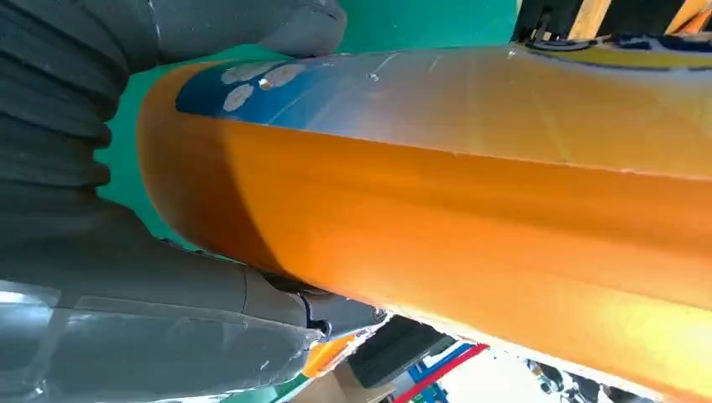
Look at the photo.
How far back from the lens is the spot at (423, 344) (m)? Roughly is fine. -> I'd estimate 0.74 meters.
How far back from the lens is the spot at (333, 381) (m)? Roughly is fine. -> I'd estimate 0.85 meters.
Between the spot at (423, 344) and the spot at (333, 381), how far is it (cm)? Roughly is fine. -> It comes to 26 centimeters.
